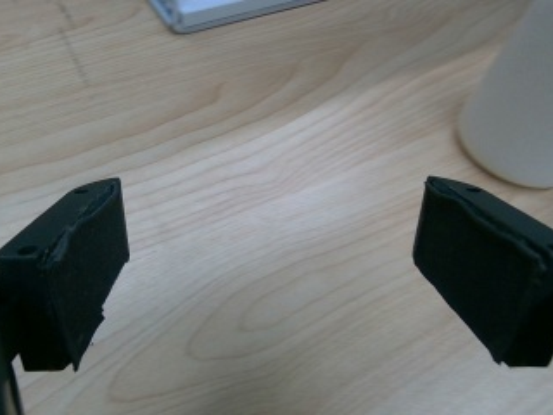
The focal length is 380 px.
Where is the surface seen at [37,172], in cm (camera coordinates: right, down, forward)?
(-11.1, -1.6, 16.5)

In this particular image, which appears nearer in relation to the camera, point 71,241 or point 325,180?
point 71,241

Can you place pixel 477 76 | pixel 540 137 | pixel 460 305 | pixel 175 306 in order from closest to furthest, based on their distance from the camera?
pixel 460 305, pixel 175 306, pixel 540 137, pixel 477 76

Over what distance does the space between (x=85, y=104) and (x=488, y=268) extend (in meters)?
0.194

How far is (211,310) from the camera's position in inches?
5.68

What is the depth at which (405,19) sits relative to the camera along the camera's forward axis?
27.9 centimetres

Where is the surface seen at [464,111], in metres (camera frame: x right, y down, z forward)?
(0.099, -0.051, 0.208)

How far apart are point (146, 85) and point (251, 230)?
10.9 cm

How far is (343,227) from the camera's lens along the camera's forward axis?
173mm

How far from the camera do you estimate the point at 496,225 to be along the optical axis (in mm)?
82

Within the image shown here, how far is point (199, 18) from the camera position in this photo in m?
0.236

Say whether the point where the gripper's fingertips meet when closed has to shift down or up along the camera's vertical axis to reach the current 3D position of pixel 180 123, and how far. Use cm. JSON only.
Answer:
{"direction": "up", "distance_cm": 3.9}

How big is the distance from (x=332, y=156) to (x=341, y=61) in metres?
0.082

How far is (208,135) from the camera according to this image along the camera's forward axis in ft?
0.625

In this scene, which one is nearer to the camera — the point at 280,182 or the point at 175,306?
the point at 175,306

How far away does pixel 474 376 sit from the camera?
5.72 inches

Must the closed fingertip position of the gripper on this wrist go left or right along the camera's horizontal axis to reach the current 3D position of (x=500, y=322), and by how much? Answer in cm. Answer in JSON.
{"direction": "right", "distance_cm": 4.9}

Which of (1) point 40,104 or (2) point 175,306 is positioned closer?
(2) point 175,306

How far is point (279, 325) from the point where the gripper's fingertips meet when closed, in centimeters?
6.3

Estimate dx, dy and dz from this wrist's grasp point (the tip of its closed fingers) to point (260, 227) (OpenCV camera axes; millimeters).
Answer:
(-4, 13, 59)

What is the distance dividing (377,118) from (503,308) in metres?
0.155

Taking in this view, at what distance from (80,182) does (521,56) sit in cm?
20.0

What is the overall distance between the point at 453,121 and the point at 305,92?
0.285ft

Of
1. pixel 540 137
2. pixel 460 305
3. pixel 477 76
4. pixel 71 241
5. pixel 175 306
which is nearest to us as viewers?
pixel 71 241

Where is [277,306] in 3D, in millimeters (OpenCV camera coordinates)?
(0, 39, 149)

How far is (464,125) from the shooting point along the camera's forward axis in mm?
205

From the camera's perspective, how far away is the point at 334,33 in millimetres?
259
